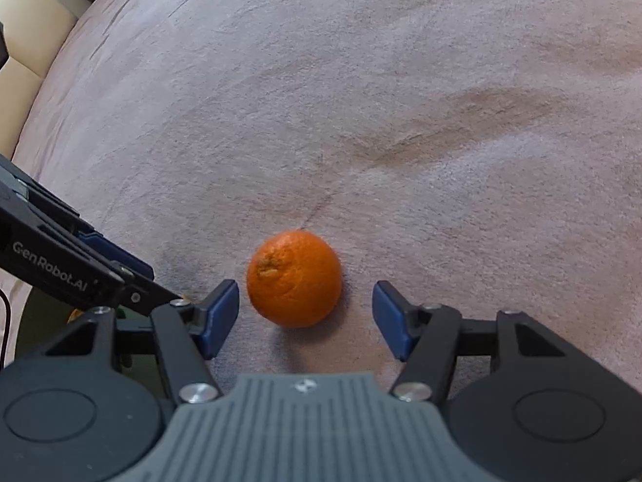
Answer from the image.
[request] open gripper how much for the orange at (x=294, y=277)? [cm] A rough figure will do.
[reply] 5 centimeters
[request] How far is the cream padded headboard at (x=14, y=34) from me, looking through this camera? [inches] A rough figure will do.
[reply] 39 inches
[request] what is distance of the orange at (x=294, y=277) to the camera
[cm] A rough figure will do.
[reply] 16 centimeters
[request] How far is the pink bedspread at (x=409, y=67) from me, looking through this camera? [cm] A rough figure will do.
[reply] 21 centimeters
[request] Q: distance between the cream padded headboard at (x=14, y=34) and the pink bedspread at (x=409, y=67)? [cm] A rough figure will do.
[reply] 159 centimeters
